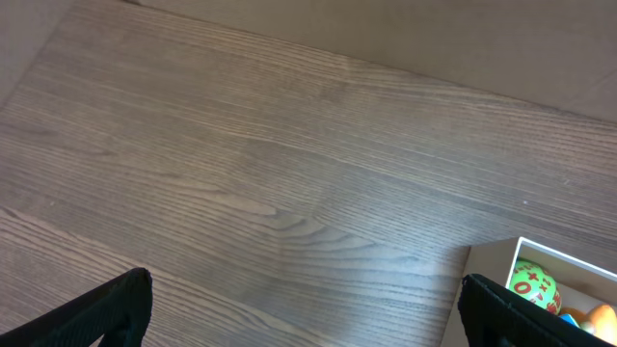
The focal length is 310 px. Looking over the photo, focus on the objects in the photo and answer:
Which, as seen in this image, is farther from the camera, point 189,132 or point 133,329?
point 189,132

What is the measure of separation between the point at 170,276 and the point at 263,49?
355 millimetres

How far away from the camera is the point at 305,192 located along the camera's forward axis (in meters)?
0.418

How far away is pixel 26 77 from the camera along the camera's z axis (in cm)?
50.3

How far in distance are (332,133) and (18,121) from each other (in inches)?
18.99

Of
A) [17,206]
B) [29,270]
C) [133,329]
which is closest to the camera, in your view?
[133,329]

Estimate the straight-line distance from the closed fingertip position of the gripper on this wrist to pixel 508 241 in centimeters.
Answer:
28.3

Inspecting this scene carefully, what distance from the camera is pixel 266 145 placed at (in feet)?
1.449

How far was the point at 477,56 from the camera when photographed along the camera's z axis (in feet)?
1.261

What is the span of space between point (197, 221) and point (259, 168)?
4.27 inches

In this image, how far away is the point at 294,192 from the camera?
0.419 metres

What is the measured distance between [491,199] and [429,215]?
0.272ft

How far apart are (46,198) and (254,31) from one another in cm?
38.8

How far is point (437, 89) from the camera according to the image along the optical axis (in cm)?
45.1

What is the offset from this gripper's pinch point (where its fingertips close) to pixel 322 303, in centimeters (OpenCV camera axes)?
(1.6, 12.1, 28.0)

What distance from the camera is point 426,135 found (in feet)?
1.416

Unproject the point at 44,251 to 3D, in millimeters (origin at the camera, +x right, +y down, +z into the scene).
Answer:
(-355, 103, 415)

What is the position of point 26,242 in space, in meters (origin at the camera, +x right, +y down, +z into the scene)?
(-0.384, 0.092, 0.420)

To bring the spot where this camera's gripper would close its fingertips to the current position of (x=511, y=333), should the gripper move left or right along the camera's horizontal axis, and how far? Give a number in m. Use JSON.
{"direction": "right", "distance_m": 0.048}

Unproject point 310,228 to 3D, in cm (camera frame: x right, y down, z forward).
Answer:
(0.1, 7.0, 40.3)

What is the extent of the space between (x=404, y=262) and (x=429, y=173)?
12.2 centimetres

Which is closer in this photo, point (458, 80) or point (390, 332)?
point (390, 332)

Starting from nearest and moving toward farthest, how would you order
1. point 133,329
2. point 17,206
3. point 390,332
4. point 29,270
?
point 133,329
point 390,332
point 29,270
point 17,206

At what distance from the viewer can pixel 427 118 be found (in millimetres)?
439

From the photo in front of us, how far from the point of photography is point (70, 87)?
49.2 centimetres

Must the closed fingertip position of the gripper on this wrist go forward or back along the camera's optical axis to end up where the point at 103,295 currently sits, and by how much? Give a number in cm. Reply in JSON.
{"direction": "back", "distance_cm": 2.1}

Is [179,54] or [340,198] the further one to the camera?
[179,54]
